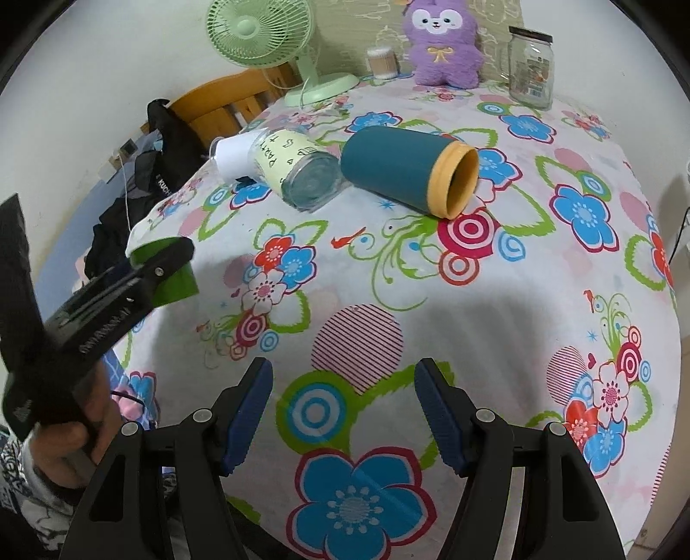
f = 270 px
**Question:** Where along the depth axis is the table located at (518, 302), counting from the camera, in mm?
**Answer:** It's roughly 147 millimetres from the lens.

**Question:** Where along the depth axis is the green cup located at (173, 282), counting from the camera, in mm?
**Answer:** It's roughly 156 millimetres from the lens.

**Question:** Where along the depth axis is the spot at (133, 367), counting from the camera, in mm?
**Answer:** It's roughly 216 millimetres from the lens.

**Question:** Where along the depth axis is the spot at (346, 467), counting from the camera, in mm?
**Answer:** It's roughly 130 millimetres from the lens.

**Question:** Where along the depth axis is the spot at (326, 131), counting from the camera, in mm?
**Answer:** It's roughly 331 millimetres from the lens.

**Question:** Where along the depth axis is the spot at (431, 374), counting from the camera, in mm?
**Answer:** It's roughly 100 millimetres from the lens.

